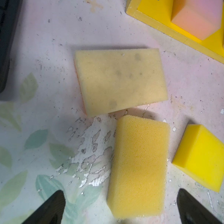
[request] The deep yellow sponge at (x=139, y=166) is on the left or the right of the end effector?
[reply] right
[request] How much does the wrist need to advance for the fingertips to be even with the deep yellow sponge at (x=139, y=166)? In cm, please. Number only.
[reply] 5.3
